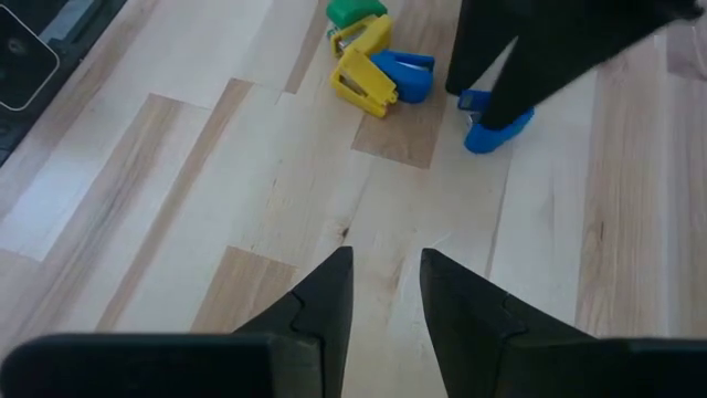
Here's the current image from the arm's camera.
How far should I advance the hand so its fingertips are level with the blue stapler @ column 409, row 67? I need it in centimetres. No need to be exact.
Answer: 13 centimetres more.
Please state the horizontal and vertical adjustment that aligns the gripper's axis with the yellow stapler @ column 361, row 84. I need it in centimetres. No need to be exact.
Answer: The gripper should go 1 centimetre left and 5 centimetres up.
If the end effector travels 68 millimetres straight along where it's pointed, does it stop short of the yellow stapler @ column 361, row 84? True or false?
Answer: true
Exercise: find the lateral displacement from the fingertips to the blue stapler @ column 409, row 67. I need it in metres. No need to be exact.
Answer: Looks like 0.02 metres right.
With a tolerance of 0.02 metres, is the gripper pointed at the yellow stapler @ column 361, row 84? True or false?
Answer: false
